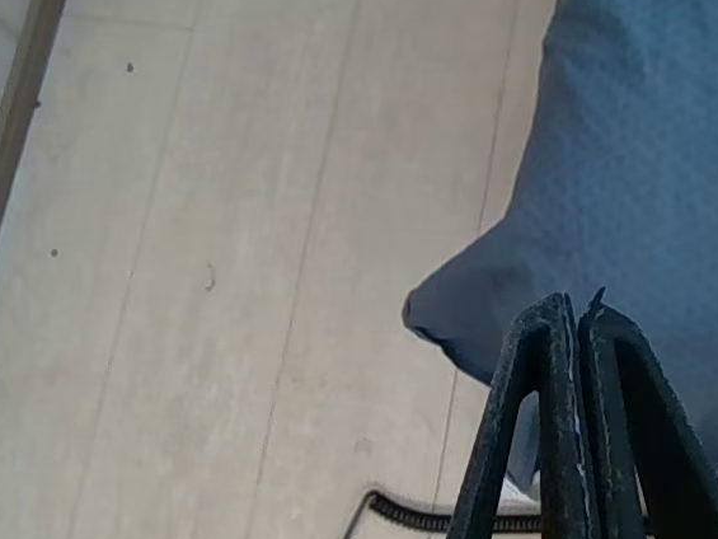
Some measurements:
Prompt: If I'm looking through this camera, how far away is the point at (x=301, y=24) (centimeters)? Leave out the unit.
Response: 121.8

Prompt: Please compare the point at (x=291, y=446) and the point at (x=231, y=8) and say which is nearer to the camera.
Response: point at (x=291, y=446)

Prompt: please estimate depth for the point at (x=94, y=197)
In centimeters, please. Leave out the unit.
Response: 122.5

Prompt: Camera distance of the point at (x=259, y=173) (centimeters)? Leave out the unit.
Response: 115.8

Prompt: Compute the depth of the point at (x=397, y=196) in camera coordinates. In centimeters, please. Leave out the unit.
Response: 108.5

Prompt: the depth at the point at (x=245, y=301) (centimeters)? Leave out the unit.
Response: 109.7

